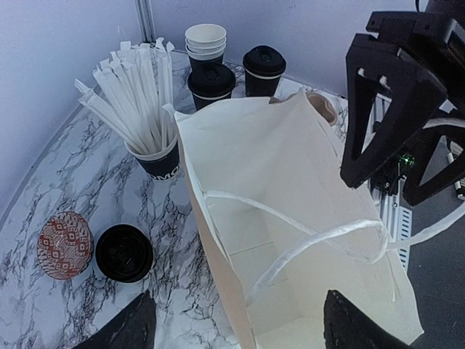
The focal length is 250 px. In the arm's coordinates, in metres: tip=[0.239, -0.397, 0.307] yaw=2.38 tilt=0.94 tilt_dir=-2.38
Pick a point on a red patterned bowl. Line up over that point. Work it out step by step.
Red patterned bowl: at (65, 243)
Spot straight below the gripper: (227, 304)
Gap right in the picture ≈ -0.298 m
Gap up in the picture ≈ 0.076 m
Picture right, in the arm's axes = (cos(yaw), sin(yaw)) = (cos(2.38), sin(2.38)) = (-0.724, 0.690)
Picture up, in the arm's axes = (-sin(yaw), cos(yaw)) = (-0.690, -0.724)
Move = gap right · picture right + gap up · picture up = -0.298 · (-0.724, 0.690) + 0.076 · (-0.690, -0.724) = (0.163, -0.261) m
Target = tip + move = (0.239, -0.397) + (0.163, -0.261) = (0.402, -0.658) m
Length of the move = √(0.163² + (-0.261)²) = 0.308 m
Already lined up (within 0.02 m)? 0.308 ≥ 0.02, so no
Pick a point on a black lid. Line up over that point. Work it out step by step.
Black lid: at (123, 251)
Spot straight below the gripper: (227, 304)
Gap right in the picture ≈ -0.167 m
Gap up in the picture ≈ 0.073 m
Picture right, in the arm's axes = (cos(yaw), sin(yaw)) = (cos(2.38), sin(2.38)) = (-0.724, 0.690)
Picture up, in the arm's axes = (-sin(yaw), cos(yaw)) = (-0.690, -0.724)
Move = gap right · picture right + gap up · picture up = -0.167 · (-0.724, 0.690) + 0.073 · (-0.690, -0.724) = (0.071, -0.168) m
Target = tip + move = (0.239, -0.397) + (0.071, -0.168) = (0.310, -0.565) m
Length of the move = √(0.071² + (-0.168)²) = 0.182 m
Already lined up (within 0.02 m)? 0.182 ≥ 0.02, so no
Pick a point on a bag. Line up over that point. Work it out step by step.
Bag: at (252, 236)
Spot straight below the gripper: (227, 304)
Gap right in the picture ≈ 0.041 m
Gap up in the picture ≈ 0.114 m
Picture right, in the arm's axes = (cos(yaw), sin(yaw)) = (cos(2.38), sin(2.38)) = (-0.724, 0.690)
Picture up, in the arm's axes = (-sin(yaw), cos(yaw)) = (-0.690, -0.724)
Move = gap right · picture right + gap up · picture up = 0.041 · (-0.724, 0.690) + 0.114 · (-0.690, -0.724) = (-0.108, -0.054) m
Target = tip + move = (0.239, -0.397) + (-0.108, -0.054) = (0.131, -0.451) m
Length of the move = √((-0.108)² + (-0.054)²) = 0.121 m
Already lined up (within 0.02 m)? 0.121 ≥ 0.02, so no
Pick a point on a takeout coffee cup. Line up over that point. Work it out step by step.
Takeout coffee cup: at (212, 81)
Spot straight below the gripper: (227, 304)
Gap right in the picture ≈ -0.033 m
Gap up in the picture ≈ 0.350 m
Picture right, in the arm's axes = (cos(yaw), sin(yaw)) = (cos(2.38), sin(2.38)) = (-0.724, 0.690)
Picture up, in the arm's axes = (-sin(yaw), cos(yaw)) = (-0.690, -0.724)
Move = gap right · picture right + gap up · picture up = -0.033 · (-0.724, 0.690) + 0.350 · (-0.690, -0.724) = (-0.218, -0.276) m
Target = tip + move = (0.239, -0.397) + (-0.218, -0.276) = (0.021, -0.673) m
Length of the move = √((-0.218)² + (-0.276)²) = 0.352 m
Already lined up (within 0.02 m)? 0.352 ≥ 0.02, so no
